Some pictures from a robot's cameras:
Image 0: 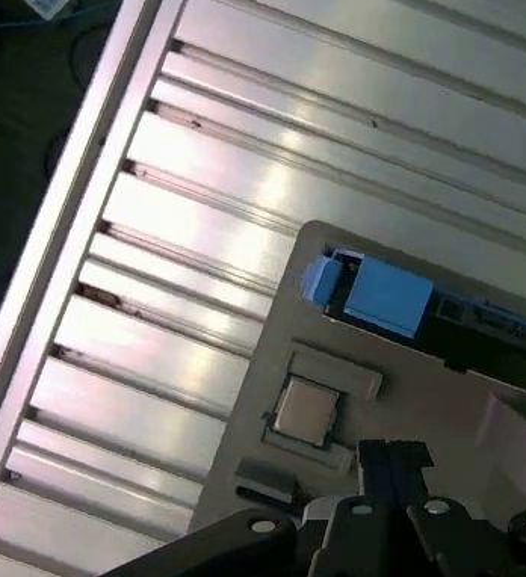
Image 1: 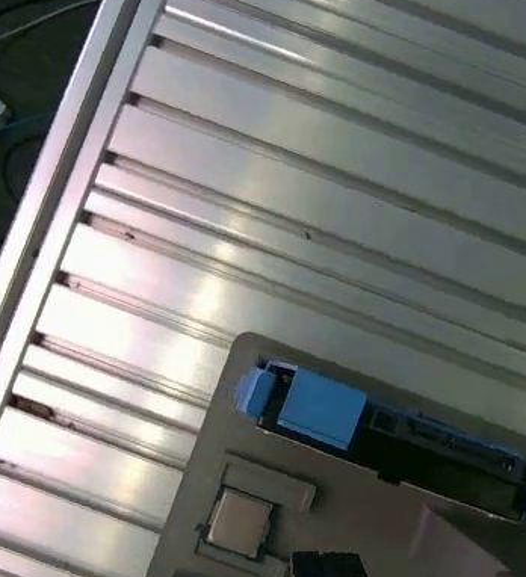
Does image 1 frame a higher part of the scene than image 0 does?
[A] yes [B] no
A
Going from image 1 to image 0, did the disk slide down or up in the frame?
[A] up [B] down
A
